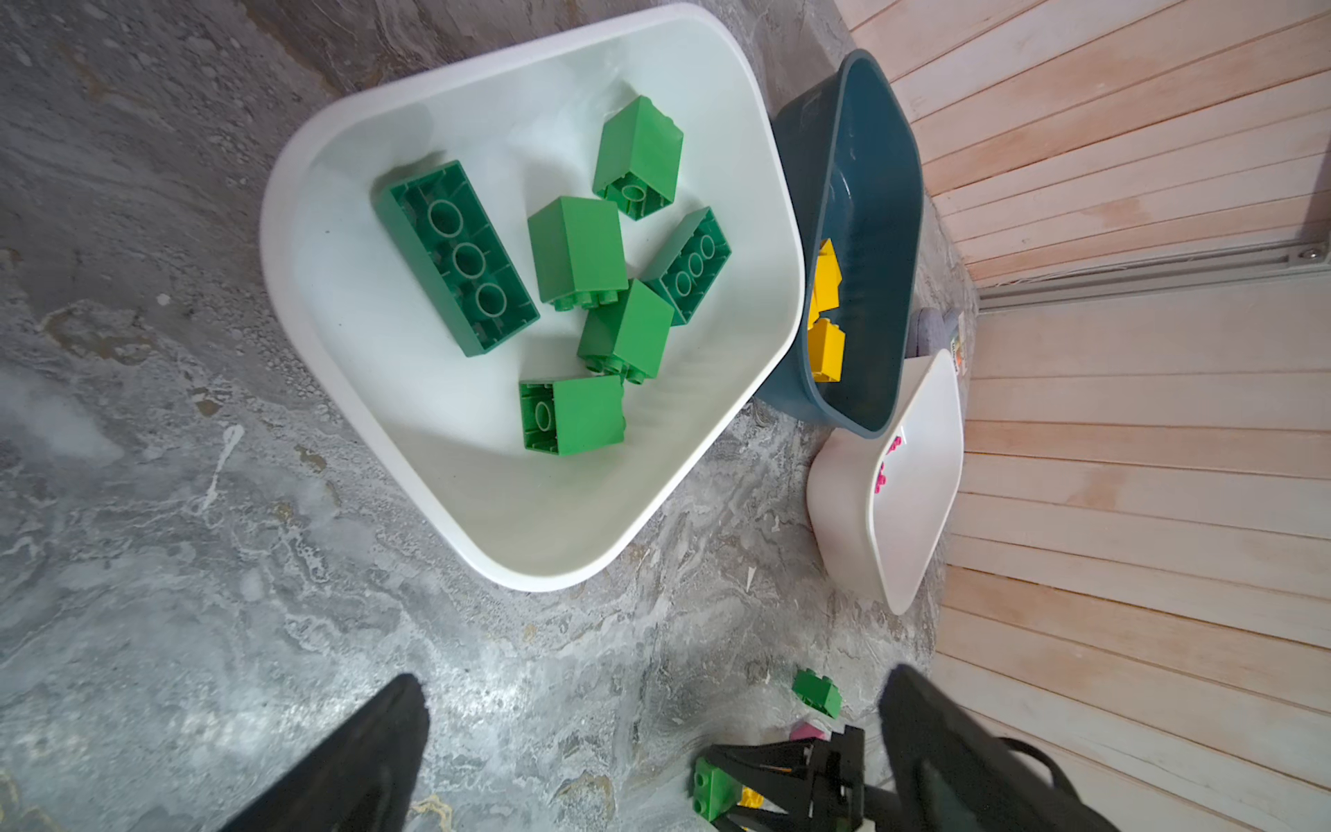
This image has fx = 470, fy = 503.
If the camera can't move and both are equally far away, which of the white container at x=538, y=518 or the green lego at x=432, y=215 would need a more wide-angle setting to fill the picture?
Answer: The white container.
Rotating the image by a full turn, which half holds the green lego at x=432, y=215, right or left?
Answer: Left.
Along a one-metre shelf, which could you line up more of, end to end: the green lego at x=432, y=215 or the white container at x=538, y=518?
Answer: The green lego.
